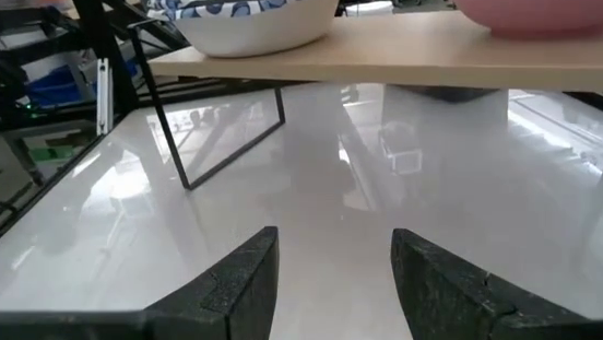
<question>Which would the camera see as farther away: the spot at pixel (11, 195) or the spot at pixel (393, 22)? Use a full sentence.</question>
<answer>Of the spot at pixel (11, 195) and the spot at pixel (393, 22), the more remote from the camera is the spot at pixel (11, 195).</answer>
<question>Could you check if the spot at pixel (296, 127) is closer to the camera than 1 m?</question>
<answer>Yes</answer>
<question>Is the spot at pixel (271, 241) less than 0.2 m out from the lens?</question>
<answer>Yes</answer>
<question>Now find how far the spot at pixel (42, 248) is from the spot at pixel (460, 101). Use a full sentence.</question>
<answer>Between the spot at pixel (460, 101) and the spot at pixel (42, 248), the distance is 0.610 m.</answer>
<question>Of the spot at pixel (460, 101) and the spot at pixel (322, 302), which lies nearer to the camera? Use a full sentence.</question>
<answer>From the camera's viewpoint, the closer of the spot at pixel (460, 101) and the spot at pixel (322, 302) is the spot at pixel (322, 302).</answer>
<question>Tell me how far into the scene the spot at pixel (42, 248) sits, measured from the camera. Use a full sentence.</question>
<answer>The camera is separated from the spot at pixel (42, 248) by 0.376 m.</answer>
